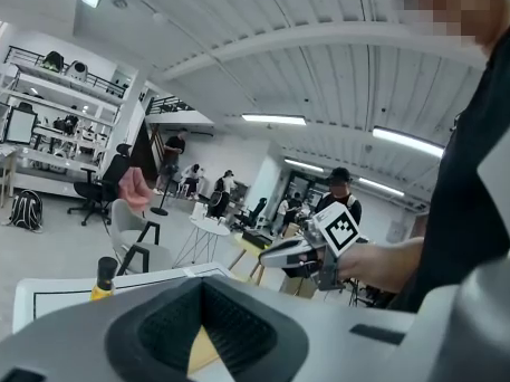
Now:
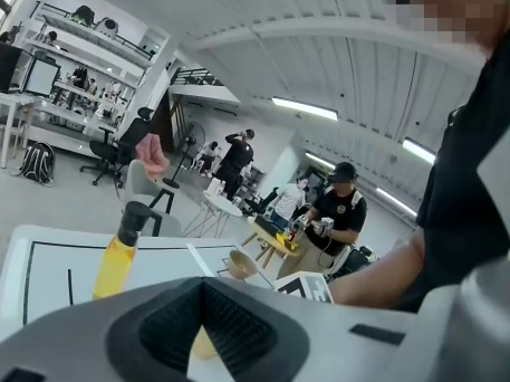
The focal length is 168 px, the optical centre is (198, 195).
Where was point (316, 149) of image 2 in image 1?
[294, 153]
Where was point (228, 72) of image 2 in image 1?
[197, 97]
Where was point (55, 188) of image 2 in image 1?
[45, 233]
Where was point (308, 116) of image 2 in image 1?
[279, 126]
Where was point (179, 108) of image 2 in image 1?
[157, 137]
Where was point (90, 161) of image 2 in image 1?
[77, 202]
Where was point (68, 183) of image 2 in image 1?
[58, 227]
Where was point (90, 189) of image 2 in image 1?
[80, 230]
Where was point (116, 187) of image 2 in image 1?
[105, 224]
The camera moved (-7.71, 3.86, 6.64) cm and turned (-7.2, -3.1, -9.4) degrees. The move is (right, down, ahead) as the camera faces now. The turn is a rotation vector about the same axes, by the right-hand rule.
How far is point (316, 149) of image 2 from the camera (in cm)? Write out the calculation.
Same point in image 1: (294, 153)
Lens distortion: too large to triangulate
Estimated depth ≈ 430.1 cm
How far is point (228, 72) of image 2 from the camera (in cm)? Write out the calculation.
Same point in image 1: (197, 97)
Lens distortion: too large to triangulate
Estimated depth ≈ 324.4 cm
